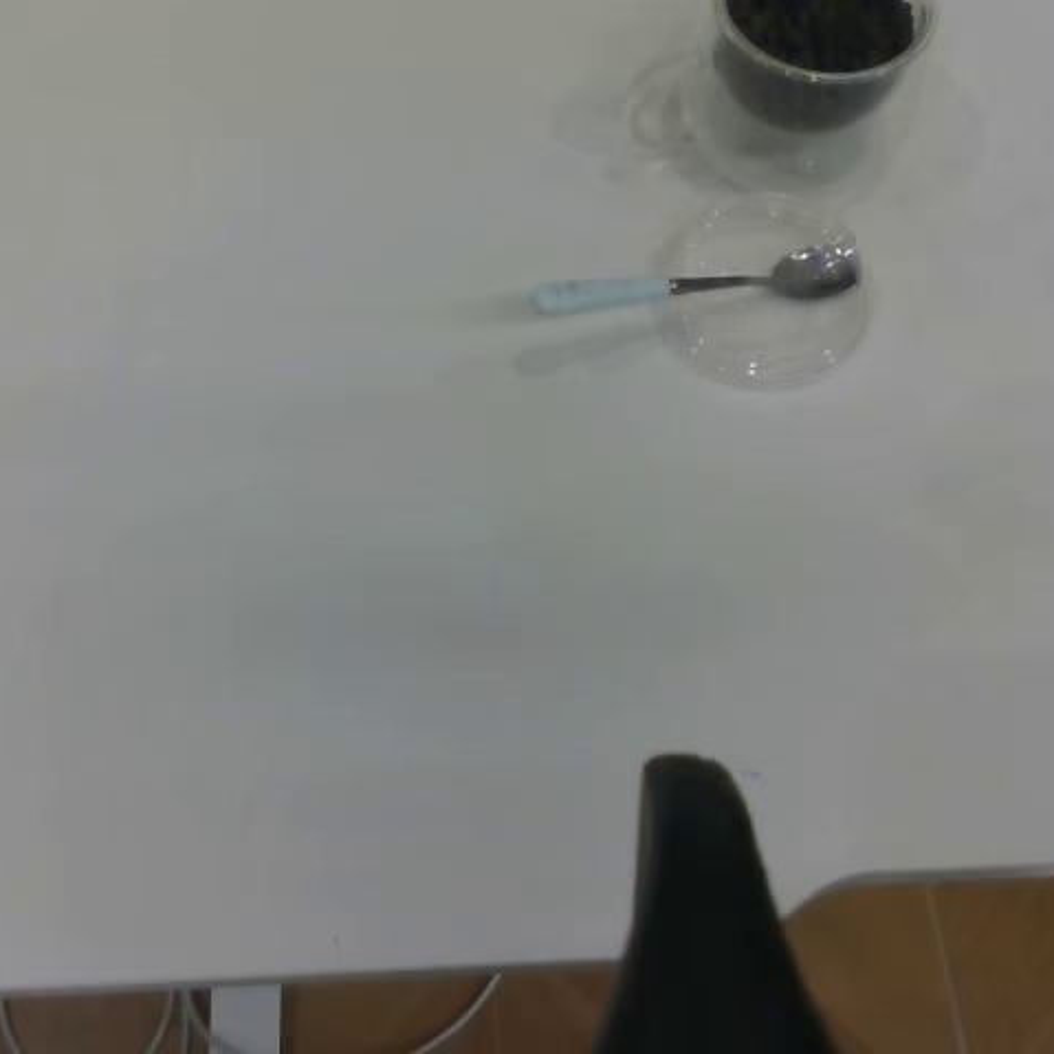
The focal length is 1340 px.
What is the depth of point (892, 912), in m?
1.174
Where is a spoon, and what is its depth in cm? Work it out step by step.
Location: (819, 271)
Edges: (539, 311), (859, 266)
Size in the image = √((859 - 539)² + (311 - 266)²) = 323 px
Actual size ≈ 13.2 cm
Distance = focal length × actual size / size in the image = 1340 × 13.2 / 323 = 54.8 cm
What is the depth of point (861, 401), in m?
0.531
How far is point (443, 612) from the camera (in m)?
0.494
